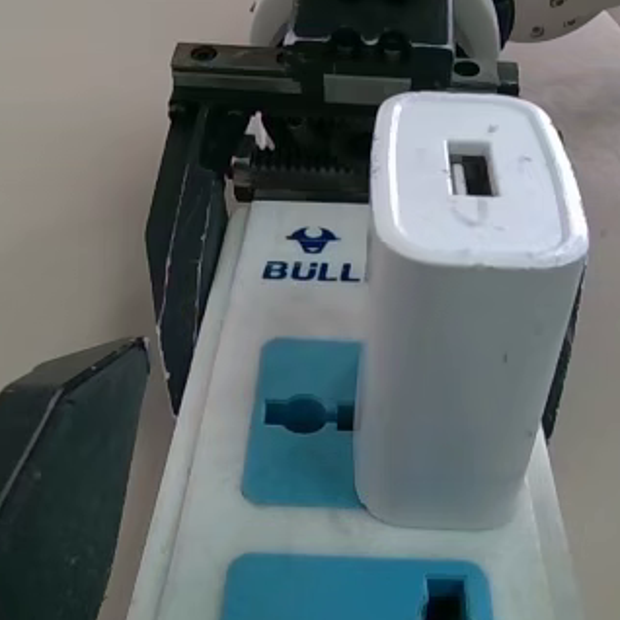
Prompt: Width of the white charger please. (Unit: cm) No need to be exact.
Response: ~2 cm

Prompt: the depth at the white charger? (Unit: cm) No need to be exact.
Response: ~9 cm

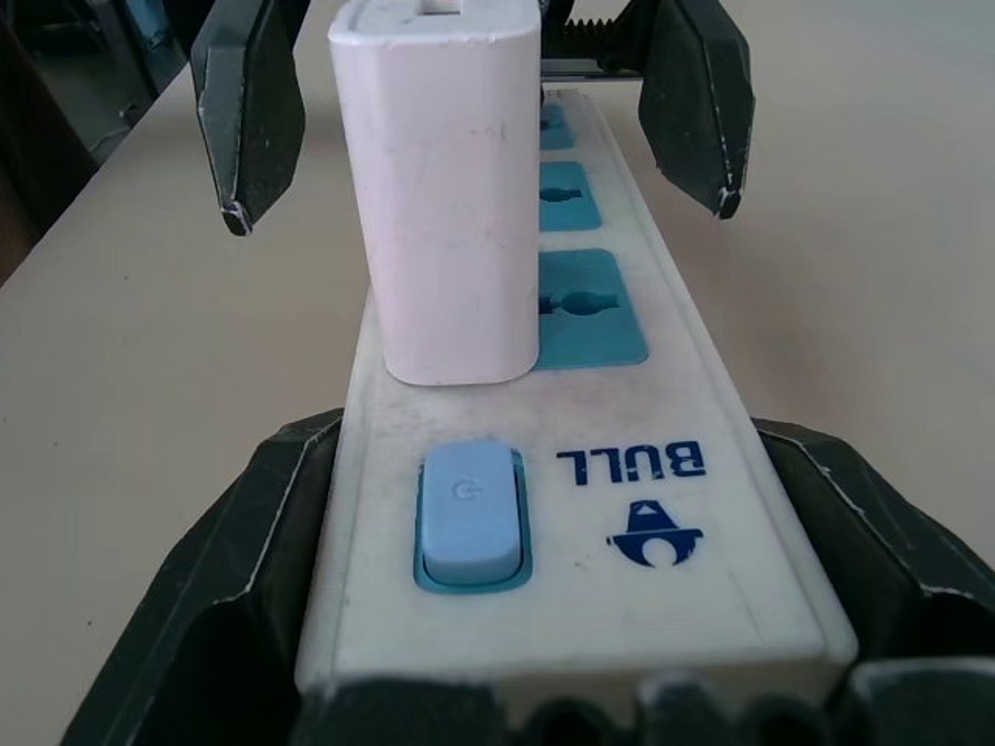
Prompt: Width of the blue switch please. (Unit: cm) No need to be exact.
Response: ~1 cm

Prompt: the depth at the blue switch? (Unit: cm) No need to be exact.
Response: ~7 cm

